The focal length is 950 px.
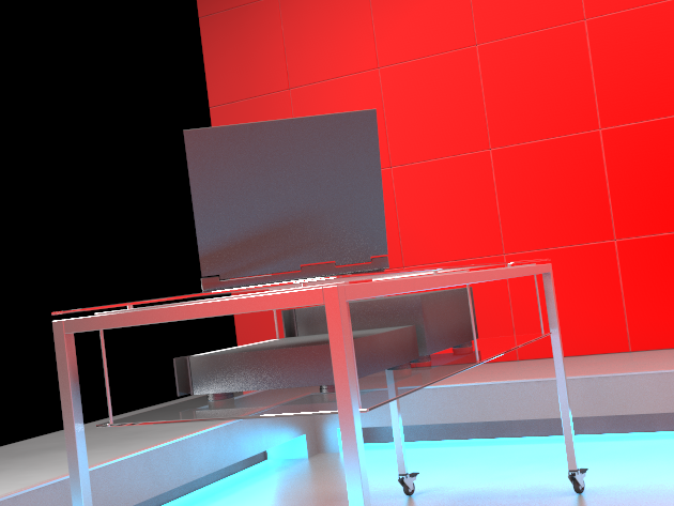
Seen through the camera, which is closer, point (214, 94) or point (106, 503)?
point (106, 503)

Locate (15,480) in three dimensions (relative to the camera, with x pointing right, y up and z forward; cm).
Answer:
(-90, -64, 260)

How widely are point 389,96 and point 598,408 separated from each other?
6.28 feet

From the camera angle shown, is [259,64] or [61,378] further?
[259,64]

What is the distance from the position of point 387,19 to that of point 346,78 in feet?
1.16

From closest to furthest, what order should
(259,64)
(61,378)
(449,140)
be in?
(61,378)
(449,140)
(259,64)

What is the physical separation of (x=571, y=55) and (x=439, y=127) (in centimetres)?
69

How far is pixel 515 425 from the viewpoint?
3.89 meters

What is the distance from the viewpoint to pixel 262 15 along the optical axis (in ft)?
16.4

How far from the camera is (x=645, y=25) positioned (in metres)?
4.24

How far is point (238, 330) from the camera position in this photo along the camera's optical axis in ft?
16.7

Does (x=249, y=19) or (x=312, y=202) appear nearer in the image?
(x=312, y=202)

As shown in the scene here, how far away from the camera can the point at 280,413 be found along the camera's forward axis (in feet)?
5.06

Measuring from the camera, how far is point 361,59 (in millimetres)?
4784

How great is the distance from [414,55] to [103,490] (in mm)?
2771

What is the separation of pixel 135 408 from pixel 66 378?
105 inches

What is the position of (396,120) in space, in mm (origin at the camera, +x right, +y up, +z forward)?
(291, 654, 4712)

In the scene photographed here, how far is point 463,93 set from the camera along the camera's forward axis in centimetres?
457

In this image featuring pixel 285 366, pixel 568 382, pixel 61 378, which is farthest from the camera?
pixel 568 382

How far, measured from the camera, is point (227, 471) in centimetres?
372

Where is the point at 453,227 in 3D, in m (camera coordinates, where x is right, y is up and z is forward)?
(0.56, 0.12, 4.60)

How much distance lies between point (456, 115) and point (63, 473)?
8.83 feet

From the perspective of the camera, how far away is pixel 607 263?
4.32m
